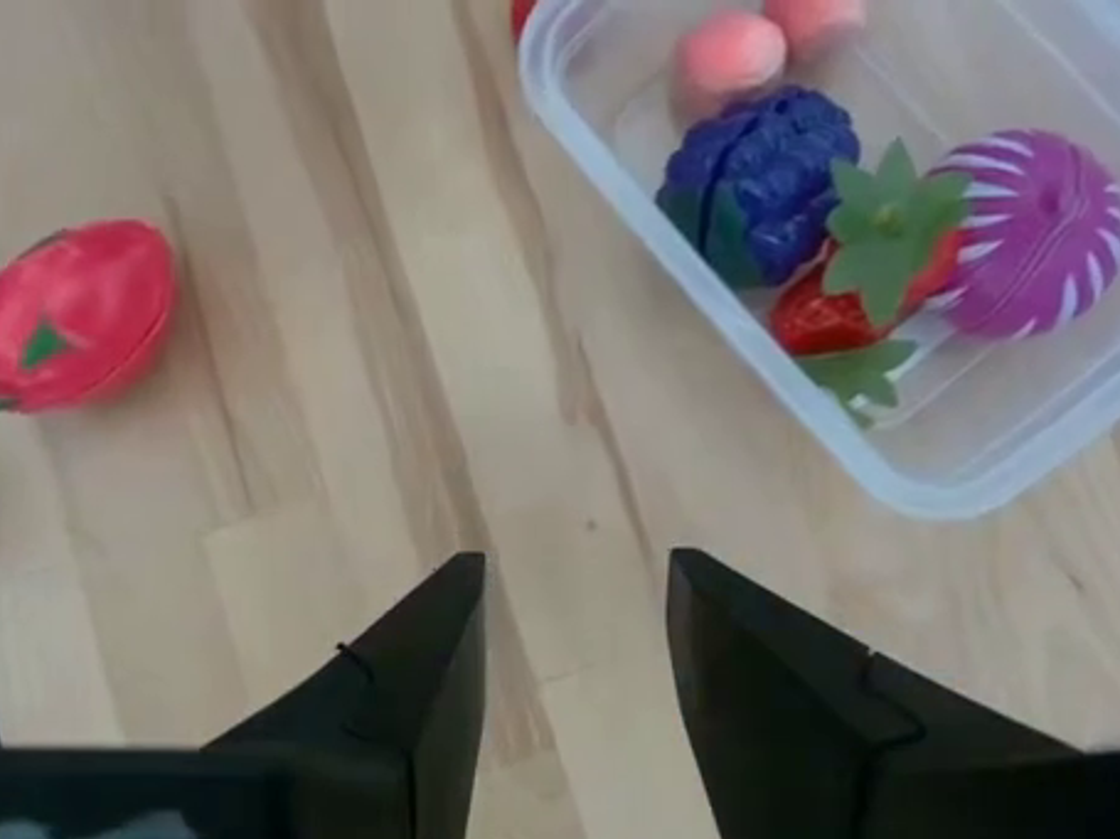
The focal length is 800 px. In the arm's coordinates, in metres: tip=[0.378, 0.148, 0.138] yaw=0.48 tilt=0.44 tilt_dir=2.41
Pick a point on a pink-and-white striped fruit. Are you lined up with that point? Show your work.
Pink-and-white striped fruit: at (1049, 217)
Going straight down, the gripper lands at: (606, 528)
Gap right in the image ≈ 0.110 m
Gap up in the image ≈ 0.080 m
Image right, in the arm's axes = (cos(yaw), sin(yaw)) = (cos(0.48), sin(0.48)) = (0.887, 0.462)
Image up, in the arm's axes = (-sin(yaw), cos(yaw)) = (-0.462, 0.887)
Move = gap right · image right + gap up · image up = 0.110 · (0.887, 0.462) + 0.080 · (-0.462, 0.887) = (0.061, 0.122) m
New position = tip + move = (0.378, 0.148) + (0.061, 0.122) = (0.439, 0.270) m
Distance to move = √(0.061² + 0.122²) = 0.136 m
Lined up (within 0.02 m)? 0.136 ≥ 0.02, so no
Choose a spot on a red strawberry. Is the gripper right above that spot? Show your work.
Red strawberry: at (820, 323)
Going straight down, the gripper lands at: (606, 528)
Gap right in the image ≈ 0.058 m
Gap up in the image ≈ 0.058 m
Image right, in the arm's axes = (cos(yaw), sin(yaw)) = (cos(0.48), sin(0.48)) = (0.887, 0.462)
Image up, in the arm's axes = (-sin(yaw), cos(yaw)) = (-0.462, 0.887)
Move = gap right · image right + gap up · image up = 0.058 · (0.887, 0.462) + 0.058 · (-0.462, 0.887) = (0.025, 0.078) m
New position = tip + move = (0.378, 0.148) + (0.025, 0.078) = (0.403, 0.226) m
Distance to move = √(0.025² + 0.078²) = 0.082 m
Lined up (within 0.02 m)? 0.082 ≥ 0.02, so no
